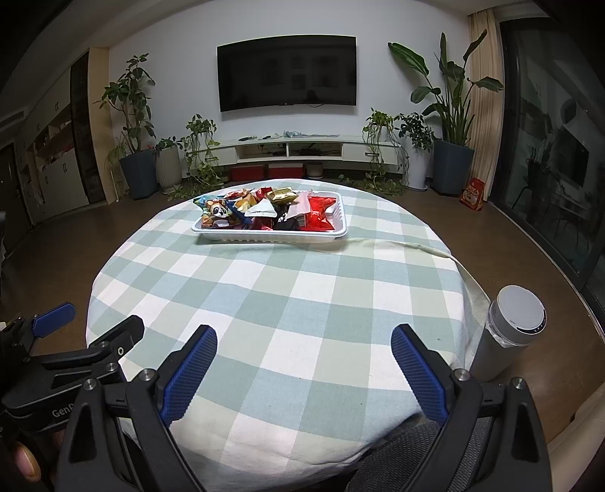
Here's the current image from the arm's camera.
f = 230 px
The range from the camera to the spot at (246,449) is 14 centimeters.
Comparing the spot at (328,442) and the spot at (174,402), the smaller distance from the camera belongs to the spot at (174,402).
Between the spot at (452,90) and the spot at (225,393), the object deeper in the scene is the spot at (452,90).
